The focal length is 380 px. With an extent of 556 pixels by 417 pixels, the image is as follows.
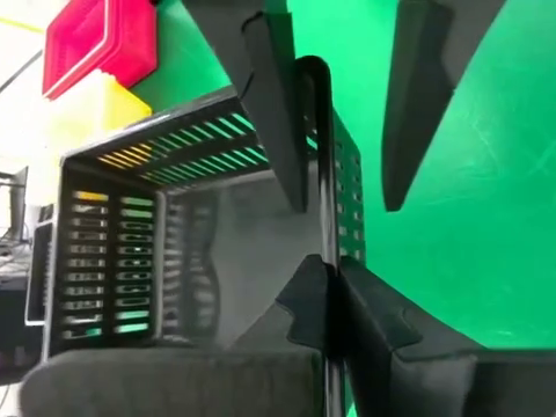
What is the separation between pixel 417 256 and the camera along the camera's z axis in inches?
8.99

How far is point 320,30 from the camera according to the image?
0.31 meters

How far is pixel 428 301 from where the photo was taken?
0.22 metres

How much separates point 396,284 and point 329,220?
0.501ft

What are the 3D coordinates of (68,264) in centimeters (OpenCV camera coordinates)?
(-10.2, 2.8, 18.7)

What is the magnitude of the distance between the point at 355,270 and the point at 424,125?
0.125ft

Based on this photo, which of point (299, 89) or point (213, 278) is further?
point (213, 278)

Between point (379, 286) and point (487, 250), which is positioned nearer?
point (379, 286)

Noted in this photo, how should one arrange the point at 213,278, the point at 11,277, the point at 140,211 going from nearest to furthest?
the point at 213,278, the point at 140,211, the point at 11,277

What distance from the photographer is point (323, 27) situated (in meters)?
0.31

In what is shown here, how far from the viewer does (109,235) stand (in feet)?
0.67

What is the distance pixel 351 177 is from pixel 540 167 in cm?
13.5

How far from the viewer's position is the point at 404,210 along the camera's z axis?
0.785 feet

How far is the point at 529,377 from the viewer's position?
0.03 meters

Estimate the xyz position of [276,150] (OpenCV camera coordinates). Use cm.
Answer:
(0.0, -1.5, 9.4)

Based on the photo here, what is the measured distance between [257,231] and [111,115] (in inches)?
10.69

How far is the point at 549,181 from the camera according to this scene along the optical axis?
19.2 centimetres

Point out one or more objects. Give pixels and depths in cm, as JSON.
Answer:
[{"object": "slotted wall", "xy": [349, 191], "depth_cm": 12.6}]
